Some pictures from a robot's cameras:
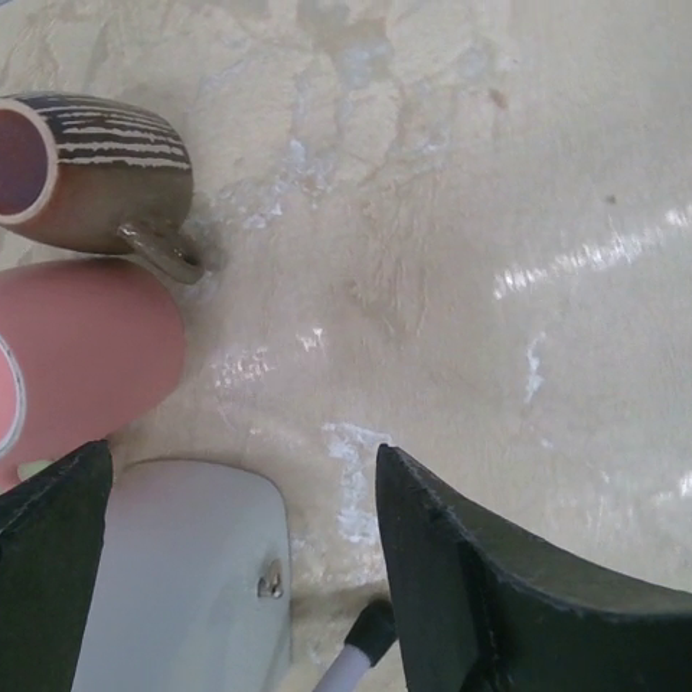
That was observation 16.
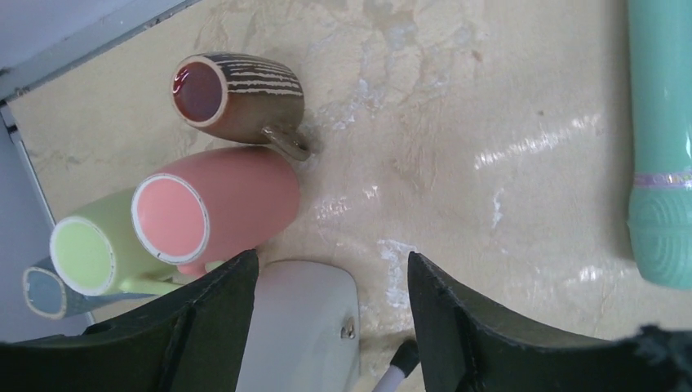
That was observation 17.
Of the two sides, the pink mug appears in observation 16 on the left.
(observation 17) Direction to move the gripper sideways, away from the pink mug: right.
